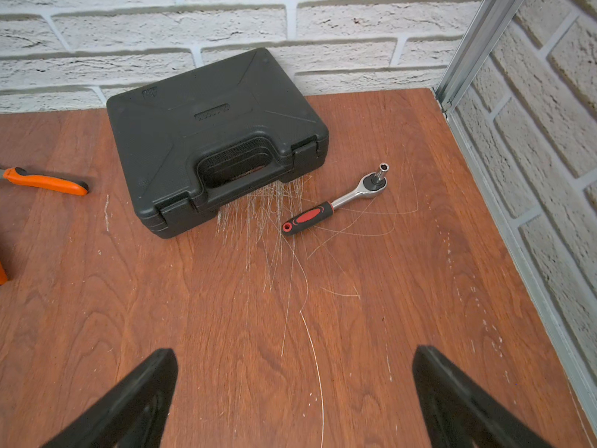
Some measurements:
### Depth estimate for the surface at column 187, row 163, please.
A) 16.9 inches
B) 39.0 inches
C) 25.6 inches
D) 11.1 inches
D

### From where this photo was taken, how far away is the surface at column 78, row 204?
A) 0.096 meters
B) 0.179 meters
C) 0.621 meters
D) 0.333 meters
D

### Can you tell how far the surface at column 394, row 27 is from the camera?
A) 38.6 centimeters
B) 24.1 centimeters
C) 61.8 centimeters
A

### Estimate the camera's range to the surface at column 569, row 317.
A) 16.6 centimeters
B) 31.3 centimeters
B

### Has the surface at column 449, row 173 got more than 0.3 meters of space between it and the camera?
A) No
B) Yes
B

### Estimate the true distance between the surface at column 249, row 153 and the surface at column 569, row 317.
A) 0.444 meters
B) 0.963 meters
A

